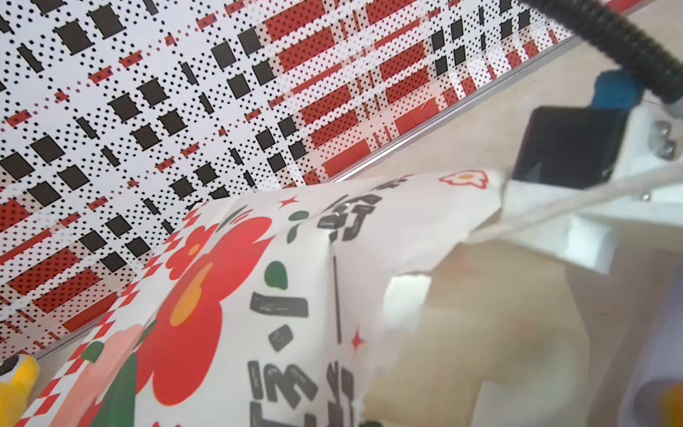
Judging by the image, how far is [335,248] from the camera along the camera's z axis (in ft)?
0.476

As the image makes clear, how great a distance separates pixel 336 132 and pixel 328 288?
0.410m

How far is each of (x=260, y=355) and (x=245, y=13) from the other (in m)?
0.371

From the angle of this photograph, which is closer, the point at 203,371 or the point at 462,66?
the point at 203,371

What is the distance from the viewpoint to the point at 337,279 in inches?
5.37

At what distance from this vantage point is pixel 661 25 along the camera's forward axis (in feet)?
1.631

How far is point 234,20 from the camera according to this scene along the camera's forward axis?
41.2 centimetres

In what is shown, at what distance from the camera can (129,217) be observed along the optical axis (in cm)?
46.0

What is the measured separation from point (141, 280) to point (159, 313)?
5.6 centimetres

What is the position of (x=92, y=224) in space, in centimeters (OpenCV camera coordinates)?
(-27.1, 1.2, 44.7)

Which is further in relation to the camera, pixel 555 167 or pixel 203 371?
pixel 203 371

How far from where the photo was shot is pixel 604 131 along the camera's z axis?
0.114 m

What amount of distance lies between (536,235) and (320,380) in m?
0.077

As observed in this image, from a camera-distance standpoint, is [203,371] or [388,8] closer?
[203,371]

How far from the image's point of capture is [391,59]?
0.511 metres

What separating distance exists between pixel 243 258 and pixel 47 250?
384mm

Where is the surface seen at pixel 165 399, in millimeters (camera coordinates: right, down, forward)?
(-61, 61, 141)

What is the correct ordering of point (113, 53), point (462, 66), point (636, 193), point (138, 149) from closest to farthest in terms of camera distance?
point (636, 193), point (113, 53), point (138, 149), point (462, 66)

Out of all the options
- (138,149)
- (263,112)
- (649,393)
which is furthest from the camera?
(263,112)

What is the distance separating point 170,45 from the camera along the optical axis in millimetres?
399

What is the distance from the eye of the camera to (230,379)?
13.5cm

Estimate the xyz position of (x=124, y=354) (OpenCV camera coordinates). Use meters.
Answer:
(-0.094, 0.057, 0.176)

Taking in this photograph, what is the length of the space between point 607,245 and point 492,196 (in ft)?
0.116
